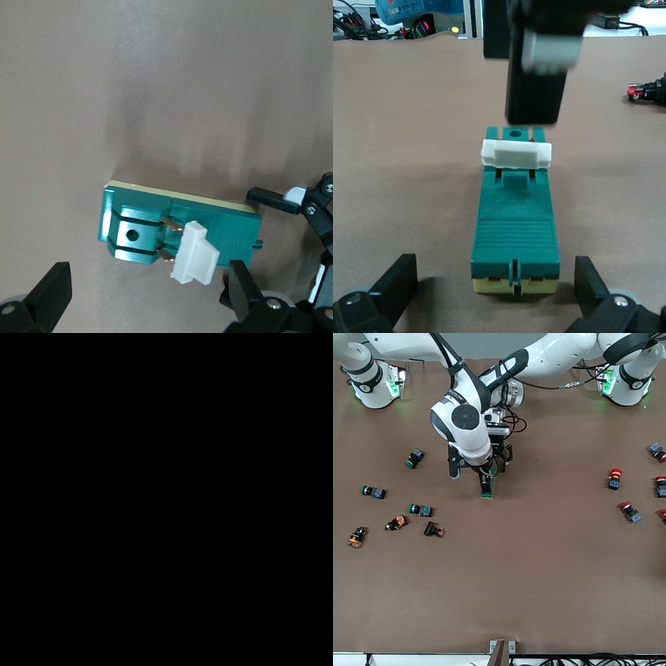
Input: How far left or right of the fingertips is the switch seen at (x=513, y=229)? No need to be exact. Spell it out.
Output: One centimetre right.
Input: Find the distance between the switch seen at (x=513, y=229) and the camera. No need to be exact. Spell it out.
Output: Fourteen centimetres.
